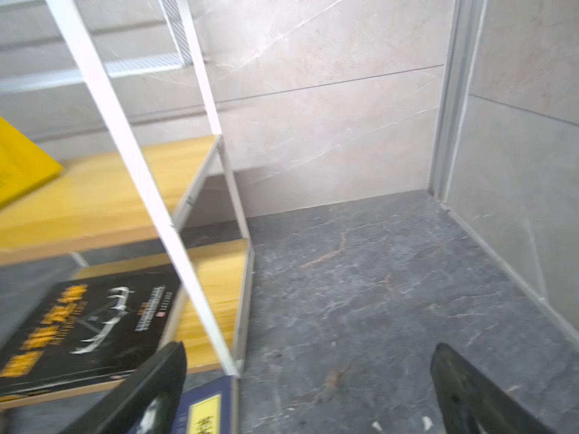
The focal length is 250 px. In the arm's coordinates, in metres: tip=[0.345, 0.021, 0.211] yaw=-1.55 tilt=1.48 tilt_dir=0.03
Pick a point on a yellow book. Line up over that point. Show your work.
Yellow book: pixel (8, 166)
Going straight down, the gripper lands: below the image
Gap right in the image ≈ -0.295 m
Gap up in the image ≈ 0.186 m
Image right, in the arm's axes = (cos(yaw), sin(yaw)) = (cos(-1.55), sin(-1.55)) = (0.021, -1.000)
Image up, in the arm's axes = (-sin(yaw), cos(yaw)) = (1.000, 0.021)
Move = gap right · image right + gap up · image up = -0.295 · (0.021, -1.000) + 0.186 · (1.000, 0.021) = (0.180, 0.299) m
Goal = tip + move = (0.345, 0.021) + (0.180, 0.299) = (0.525, 0.320) m
Distance to move = √(0.180² + 0.299²) = 0.349 m
Lined up before moving (within 0.02 m)? 0.349 ≥ 0.02, so no
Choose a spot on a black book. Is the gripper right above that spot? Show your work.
Black book: pixel (95, 328)
Going straight down, the gripper lands: below the image
Gap right in the image ≈ -0.275 m
Gap up in the image ≈ 0.141 m
Image right, in the arm's axes = (cos(yaw), sin(yaw)) = (cos(-1.55), sin(-1.55)) = (0.021, -1.000)
Image up, in the arm's axes = (-sin(yaw), cos(yaw)) = (1.000, 0.021)
Move = gap right · image right + gap up · image up = -0.275 · (0.021, -1.000) + 0.141 · (1.000, 0.021) = (0.135, 0.278) m
Goal = tip + move = (0.345, 0.021) + (0.135, 0.278) = (0.480, 0.299) m
Distance to move = √(0.135² + 0.278²) = 0.309 m
Lined up (within 0.02 m)? 0.309 ≥ 0.02, so no
